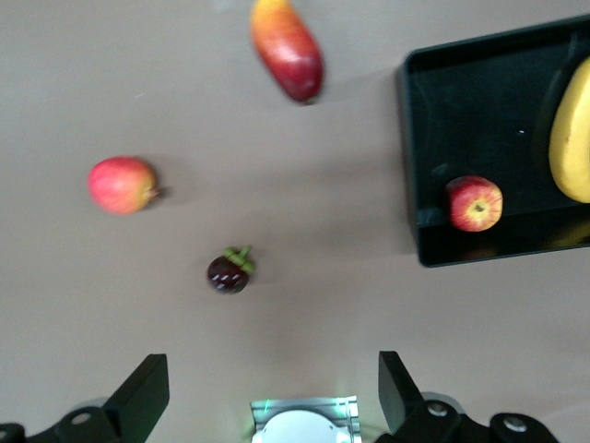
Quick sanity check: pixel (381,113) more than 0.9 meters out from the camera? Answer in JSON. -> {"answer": false}
